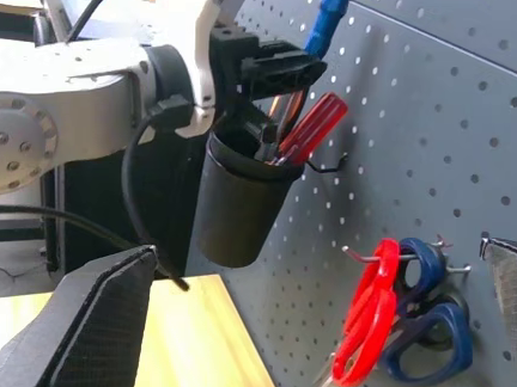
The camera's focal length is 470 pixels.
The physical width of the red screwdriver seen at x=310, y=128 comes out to 2.3 centimetres.
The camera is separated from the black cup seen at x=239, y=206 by 37.7 centimetres.
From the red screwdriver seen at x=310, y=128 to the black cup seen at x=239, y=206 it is 8.3 centimetres.
